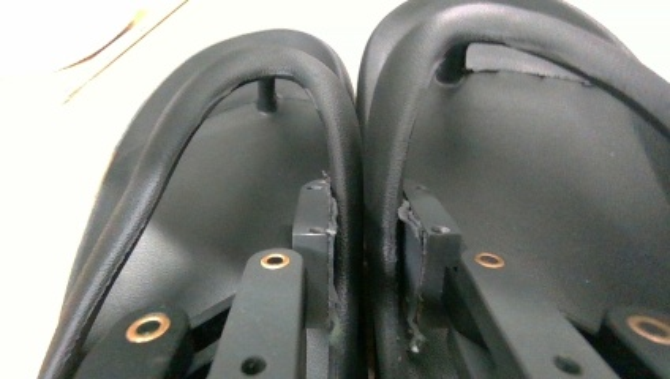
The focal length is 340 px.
How much distance separates the camera from the spot at (35, 220)?
Roughly 21.2 cm
Please estimate how far the spot at (33, 146) lies from the spot at (538, 199).
Roughly 33.8 cm
Am I right that the spot at (33, 146) is closer to the camera than the spot at (482, 294), or not?
No
